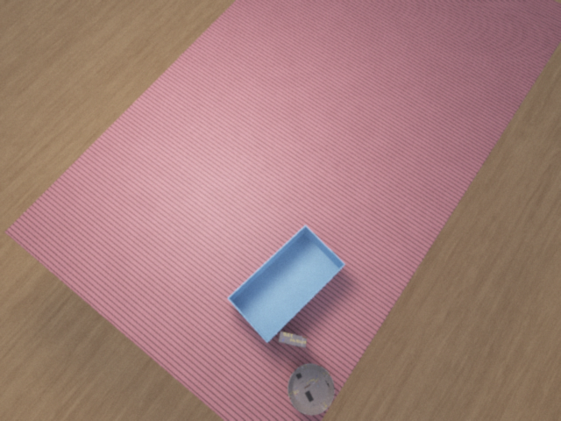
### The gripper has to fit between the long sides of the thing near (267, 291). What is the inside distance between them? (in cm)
12.6

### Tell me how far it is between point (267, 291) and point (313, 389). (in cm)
24.2

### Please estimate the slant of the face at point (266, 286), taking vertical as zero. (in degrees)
90

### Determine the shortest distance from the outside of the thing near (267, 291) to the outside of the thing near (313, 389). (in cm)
8.5

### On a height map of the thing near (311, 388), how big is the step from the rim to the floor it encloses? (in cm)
2.0

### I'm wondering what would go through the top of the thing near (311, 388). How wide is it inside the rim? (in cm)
10.1

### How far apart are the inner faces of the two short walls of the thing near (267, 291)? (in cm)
24.4

